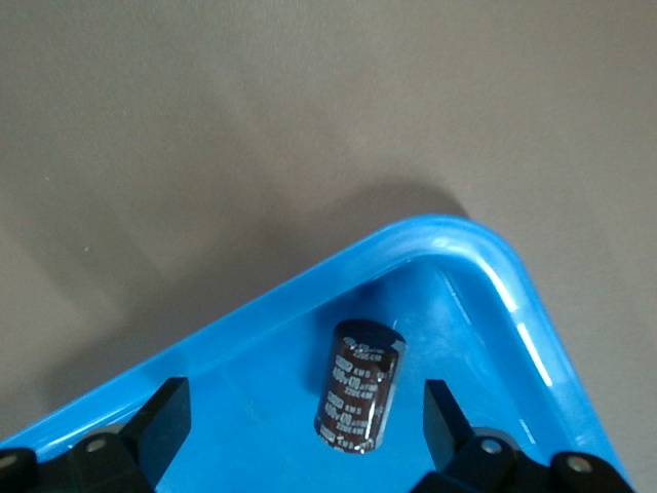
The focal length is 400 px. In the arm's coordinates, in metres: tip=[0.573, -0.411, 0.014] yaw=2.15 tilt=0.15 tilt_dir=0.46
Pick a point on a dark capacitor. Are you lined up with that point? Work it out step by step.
Dark capacitor: at (359, 385)
Spot straight below the gripper: (310, 374)
Gap right in the image ≈ 0.023 m
Gap up in the image ≈ 0.013 m, after correcting for the viewing angle (in raw pixels, the point is below the landing spot)
Image right, in the arm's axes = (cos(yaw), sin(yaw)) = (cos(2.15), sin(2.15)) = (-0.547, 0.837)
Image up, in the arm's axes = (-sin(yaw), cos(yaw)) = (-0.837, -0.547)
Move = gap right × image right + gap up × image up = 0.023 × (-0.547, 0.837) + 0.013 × (-0.837, -0.547) = (-0.023, 0.012) m
Goal = tip + move = (0.573, -0.411) + (-0.023, 0.012) = (0.550, -0.399) m
Distance to move = √((-0.023)² + 0.012²) = 0.026 m
Lined up (within 0.02 m)? 0.026 ≥ 0.02, so no
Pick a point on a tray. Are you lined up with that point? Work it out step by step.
Tray: at (482, 257)
Spot straight below the gripper: (310, 374)
Gap right in the image ≈ 0.065 m
Gap up in the image ≈ 0.064 m
Image right, in the arm's axes = (cos(yaw), sin(yaw)) = (cos(2.15), sin(2.15)) = (-0.547, 0.837)
Image up, in the arm's axes = (-sin(yaw), cos(yaw)) = (-0.837, -0.547)
Move = gap right × image right + gap up × image up = 0.065 × (-0.547, 0.837) + 0.064 × (-0.837, -0.547) = (-0.089, 0.019) m
Goal = tip + move = (0.573, -0.411) + (-0.089, 0.019) = (0.484, -0.392) m
Distance to move = √((-0.089)² + 0.019²) = 0.091 m
Lined up (within 0.02 m)? 0.091 ≥ 0.02, so no
